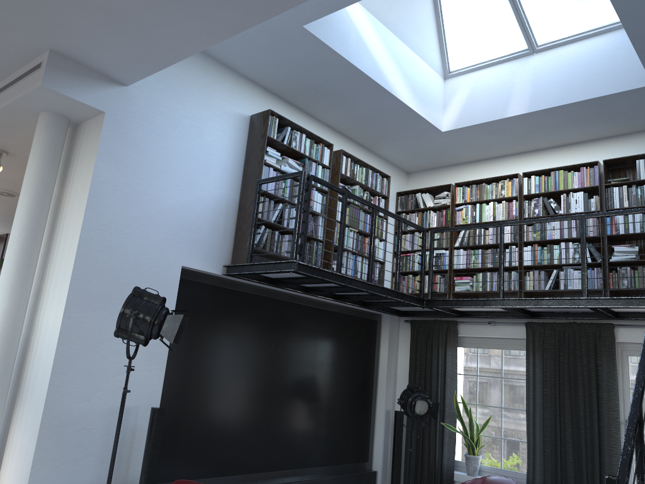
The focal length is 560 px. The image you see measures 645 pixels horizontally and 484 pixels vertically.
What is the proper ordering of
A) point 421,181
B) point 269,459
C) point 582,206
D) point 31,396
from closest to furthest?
point 31,396 → point 269,459 → point 582,206 → point 421,181

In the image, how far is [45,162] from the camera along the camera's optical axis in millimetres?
4621

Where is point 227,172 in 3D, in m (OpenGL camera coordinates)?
(-0.95, 0.46, -5.56)

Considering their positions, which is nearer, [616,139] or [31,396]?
[31,396]

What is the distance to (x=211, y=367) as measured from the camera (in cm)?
532

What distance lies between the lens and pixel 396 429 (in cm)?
700

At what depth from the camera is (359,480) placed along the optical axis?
22.1 ft

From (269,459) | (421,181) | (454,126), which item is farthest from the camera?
(421,181)

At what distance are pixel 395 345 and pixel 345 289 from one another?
6.71 ft

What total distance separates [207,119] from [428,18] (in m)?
2.76

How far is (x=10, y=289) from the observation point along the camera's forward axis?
4.33m

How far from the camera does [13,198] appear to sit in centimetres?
774

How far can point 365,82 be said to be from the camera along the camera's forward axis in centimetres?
576

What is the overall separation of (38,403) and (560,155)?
605cm

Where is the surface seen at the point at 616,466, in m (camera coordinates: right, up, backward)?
(2.91, -2.45, -5.53)

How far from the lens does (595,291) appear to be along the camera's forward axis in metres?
5.93

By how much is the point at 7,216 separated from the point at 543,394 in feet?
26.8

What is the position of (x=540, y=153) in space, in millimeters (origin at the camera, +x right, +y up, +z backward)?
(2723, 825, -6964)

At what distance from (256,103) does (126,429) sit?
3.40 meters

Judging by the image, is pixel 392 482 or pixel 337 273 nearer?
pixel 337 273

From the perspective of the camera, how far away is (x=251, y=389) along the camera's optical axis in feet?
18.6

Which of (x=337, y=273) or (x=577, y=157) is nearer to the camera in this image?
(x=337, y=273)

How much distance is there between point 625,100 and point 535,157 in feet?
4.87
